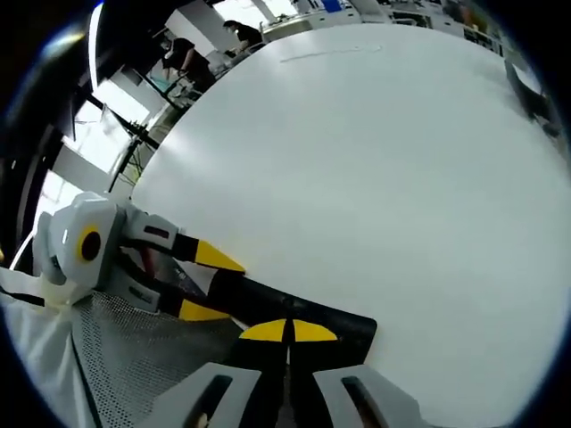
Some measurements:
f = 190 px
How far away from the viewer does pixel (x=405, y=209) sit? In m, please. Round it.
0.14 m.
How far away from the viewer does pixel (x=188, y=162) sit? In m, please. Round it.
0.35 m.
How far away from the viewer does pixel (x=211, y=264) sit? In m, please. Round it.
0.15 m.
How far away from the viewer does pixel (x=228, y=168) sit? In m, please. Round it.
0.26 m.
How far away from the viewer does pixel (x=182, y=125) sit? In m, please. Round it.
0.54 m.
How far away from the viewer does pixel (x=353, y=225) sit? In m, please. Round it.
0.15 m.
